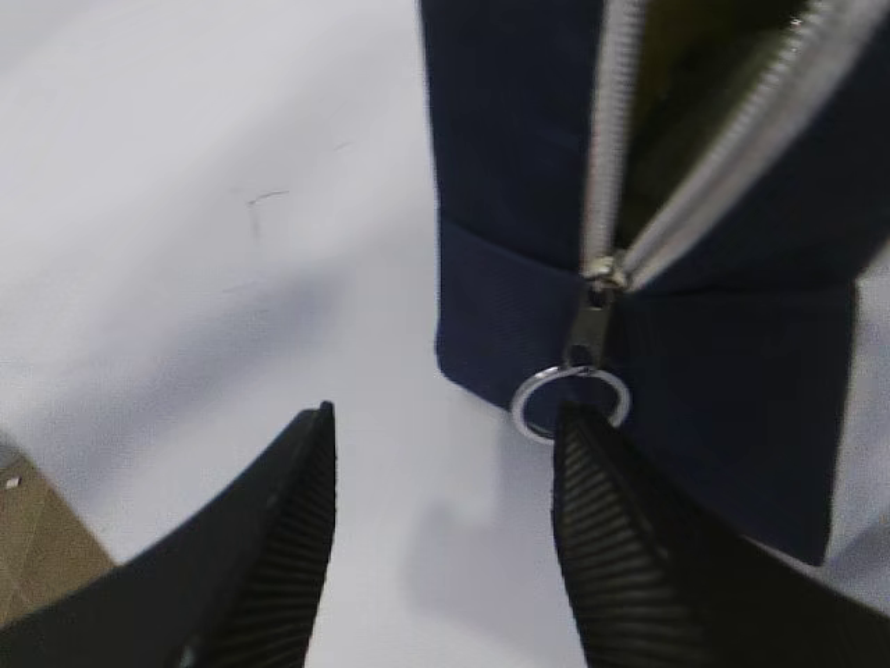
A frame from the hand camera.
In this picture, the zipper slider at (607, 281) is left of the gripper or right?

right

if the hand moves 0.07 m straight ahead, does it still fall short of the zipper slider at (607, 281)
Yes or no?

No

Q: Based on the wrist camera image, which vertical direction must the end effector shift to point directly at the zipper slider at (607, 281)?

up

